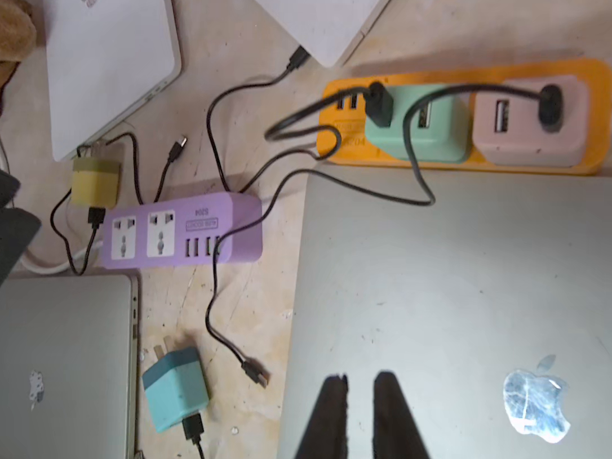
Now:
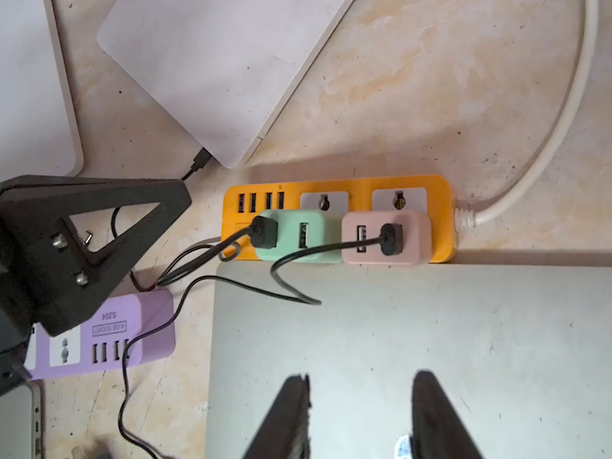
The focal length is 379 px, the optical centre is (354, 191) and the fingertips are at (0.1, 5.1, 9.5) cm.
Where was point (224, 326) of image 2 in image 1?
[314, 233]
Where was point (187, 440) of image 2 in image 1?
[270, 345]
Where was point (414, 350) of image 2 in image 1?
[538, 275]
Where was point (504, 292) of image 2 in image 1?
out of view
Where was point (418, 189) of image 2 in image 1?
[567, 77]
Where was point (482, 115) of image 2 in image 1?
out of view
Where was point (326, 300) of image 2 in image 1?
[439, 202]
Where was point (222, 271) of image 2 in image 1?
[318, 168]
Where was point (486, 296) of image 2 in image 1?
out of view
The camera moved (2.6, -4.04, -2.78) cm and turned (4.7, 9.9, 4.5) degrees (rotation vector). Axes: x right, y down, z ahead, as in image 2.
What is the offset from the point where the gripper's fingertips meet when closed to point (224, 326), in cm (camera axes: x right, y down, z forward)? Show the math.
Match in image 1: (314, 233)
Lens distortion: small, but non-square pixels can throw off triangulation
Depth by eye ≈ 27.6 cm
Right of the camera ≈ -9.5 cm
Down from the camera ≈ 9.2 cm
Offset = (right, down, depth) − fingertips = (-9.5, 9.2, 27.6) − (0.1, 5.1, 9.5) = (-9.6, 4.1, 18.1) cm
Between the fingers? no
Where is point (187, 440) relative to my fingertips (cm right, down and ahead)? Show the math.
Match in image 1: (270, 345)
Lens distortion: small, but non-square pixels can throw off triangulation
Depth by eye ≈ 28.6 cm
Right of the camera ≈ -12.7 cm
Down from the camera ≈ 17.6 cm
Offset = (right, down, depth) − fingertips = (-12.7, 17.6, 28.6) − (0.1, 5.1, 9.5) = (-12.8, 12.5, 19.1) cm
Between the fingers? no
